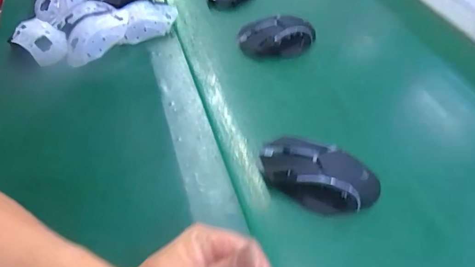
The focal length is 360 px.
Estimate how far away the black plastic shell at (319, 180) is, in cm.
37.5
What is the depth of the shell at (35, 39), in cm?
56.0
